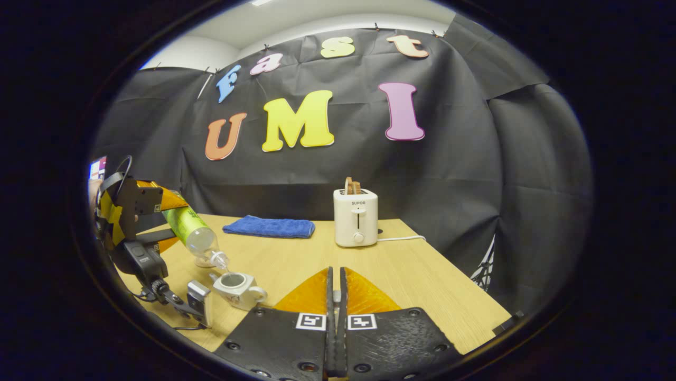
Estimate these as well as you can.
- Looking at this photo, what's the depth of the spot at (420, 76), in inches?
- 20.5 in
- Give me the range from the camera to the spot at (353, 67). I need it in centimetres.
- 61.1 cm
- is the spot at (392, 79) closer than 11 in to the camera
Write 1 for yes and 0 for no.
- 0
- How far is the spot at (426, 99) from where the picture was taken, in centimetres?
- 53.9 cm
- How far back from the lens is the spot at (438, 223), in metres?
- 0.629 m
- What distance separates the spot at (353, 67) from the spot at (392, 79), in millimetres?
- 218 mm
